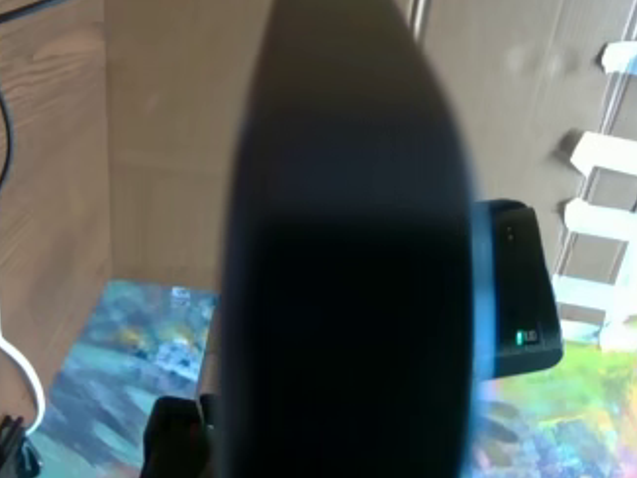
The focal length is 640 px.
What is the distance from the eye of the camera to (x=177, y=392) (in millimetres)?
1200

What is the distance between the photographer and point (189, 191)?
1.009 meters

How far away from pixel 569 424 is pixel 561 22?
751 millimetres

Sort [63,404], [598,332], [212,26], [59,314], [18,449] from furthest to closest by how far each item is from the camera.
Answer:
[63,404] → [598,332] → [212,26] → [59,314] → [18,449]

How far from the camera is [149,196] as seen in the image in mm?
1012

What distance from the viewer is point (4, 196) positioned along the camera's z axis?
0.627 meters

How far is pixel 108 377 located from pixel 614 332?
2.997 feet

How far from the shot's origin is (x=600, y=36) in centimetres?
89.6

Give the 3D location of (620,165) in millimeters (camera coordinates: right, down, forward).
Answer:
(457, -113, 988)

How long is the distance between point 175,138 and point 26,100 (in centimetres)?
32.8

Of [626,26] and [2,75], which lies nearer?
[2,75]

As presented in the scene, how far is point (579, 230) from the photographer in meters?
1.042

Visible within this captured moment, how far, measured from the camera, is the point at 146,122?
37.58 inches

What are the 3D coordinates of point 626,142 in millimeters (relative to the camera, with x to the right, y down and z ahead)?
(459, -146, 971)

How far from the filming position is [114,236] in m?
1.041

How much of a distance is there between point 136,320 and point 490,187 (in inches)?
25.36

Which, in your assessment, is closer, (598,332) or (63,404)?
(598,332)

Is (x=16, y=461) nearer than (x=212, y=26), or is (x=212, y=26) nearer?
(x=16, y=461)

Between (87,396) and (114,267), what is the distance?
0.301 metres

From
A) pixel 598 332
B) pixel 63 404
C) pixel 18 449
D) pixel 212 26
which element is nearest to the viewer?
pixel 18 449

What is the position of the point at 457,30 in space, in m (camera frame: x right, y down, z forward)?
(0.193, -0.293, 0.893)

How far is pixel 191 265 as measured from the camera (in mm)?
1072

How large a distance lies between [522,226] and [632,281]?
0.958 m
